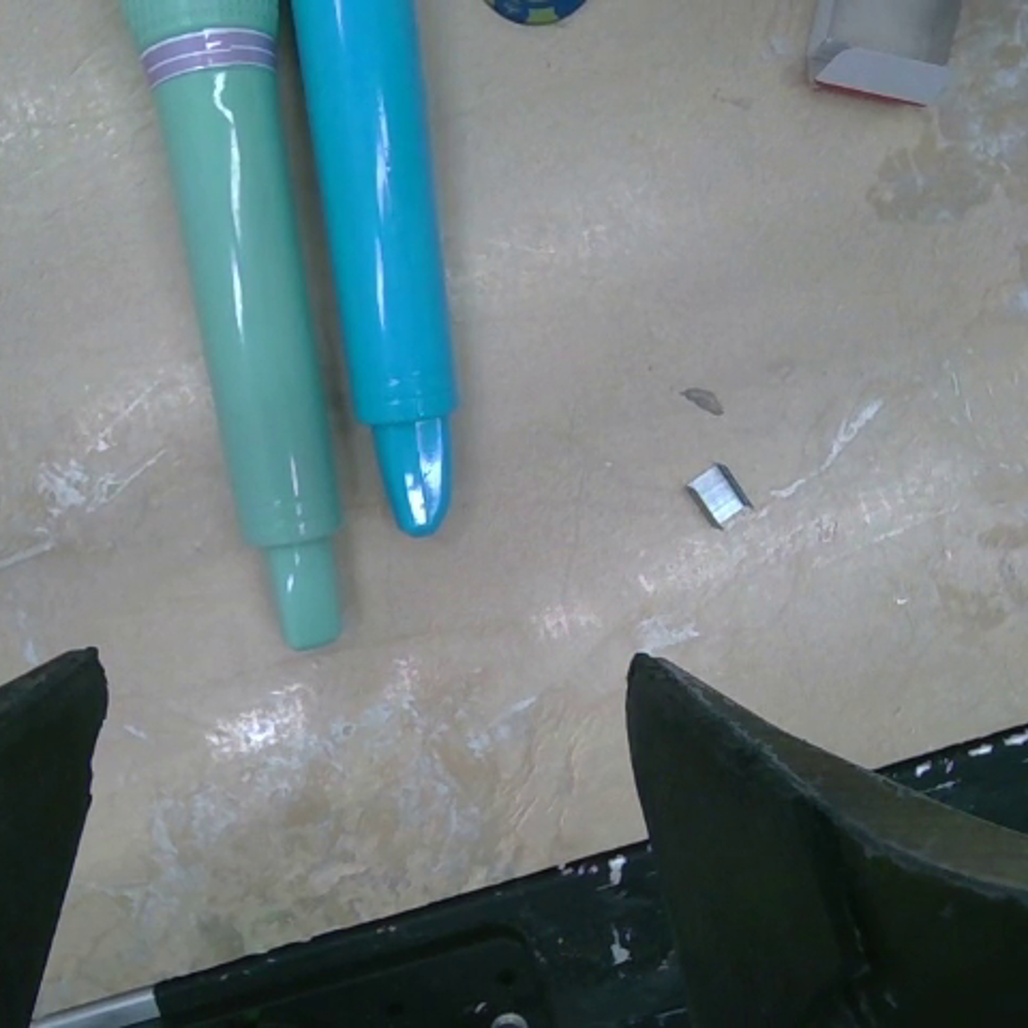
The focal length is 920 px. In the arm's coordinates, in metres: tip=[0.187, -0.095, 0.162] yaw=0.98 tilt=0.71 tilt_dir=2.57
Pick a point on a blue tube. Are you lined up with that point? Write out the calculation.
Blue tube: at (375, 215)
Going straight down, the gripper lands at: (390, 534)
Error right in the picture ≈ -0.004 m
Error up in the picture ≈ 0.094 m
Picture right, in the arm's axes = (cos(yaw), sin(yaw)) = (cos(0.98), sin(0.98)) = (0.557, 0.830)
Picture up, in the arm's axes = (-sin(yaw), cos(yaw)) = (-0.830, 0.557)
Move = error right × picture right + error up × picture up = -0.004 × (0.557, 0.830) + 0.094 × (-0.830, 0.557) = (-0.080, 0.049) m
Goal = tip + move = (0.187, -0.095) + (-0.080, 0.049) = (0.107, -0.046) m
Length of the move = √((-0.080)² + 0.049²) = 0.094 m
Lined up (within 0.02 m)? 0.094 ≥ 0.02, so no
